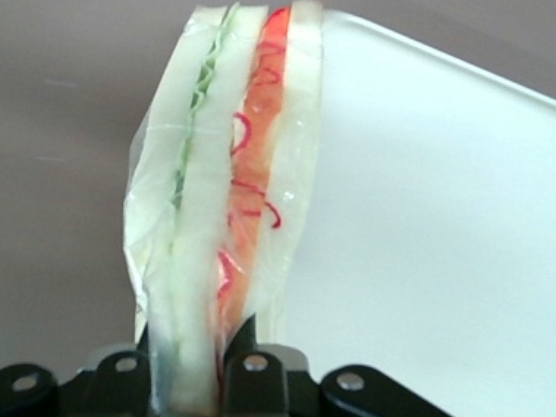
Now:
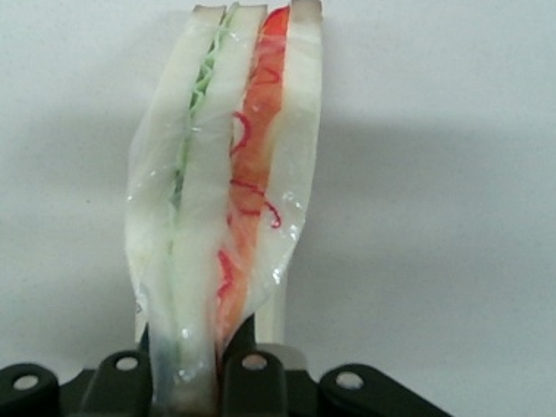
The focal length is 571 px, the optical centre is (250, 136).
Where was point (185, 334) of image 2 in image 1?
moved
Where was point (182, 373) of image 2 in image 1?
moved
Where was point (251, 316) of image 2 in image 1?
on the gripper
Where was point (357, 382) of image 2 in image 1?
on the gripper
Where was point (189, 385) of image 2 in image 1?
moved
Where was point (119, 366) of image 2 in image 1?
on the gripper
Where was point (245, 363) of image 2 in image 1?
on the gripper
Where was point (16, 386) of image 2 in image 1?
on the gripper
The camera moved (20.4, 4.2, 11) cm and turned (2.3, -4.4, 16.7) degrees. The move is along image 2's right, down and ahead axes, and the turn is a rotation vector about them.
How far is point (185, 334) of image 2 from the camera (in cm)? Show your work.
Match in image 1: it moved, so can't triangulate
Estimated depth: about 12.4 cm
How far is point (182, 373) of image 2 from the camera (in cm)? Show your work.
Match in image 1: it moved, so can't triangulate
Estimated depth: about 12.2 cm
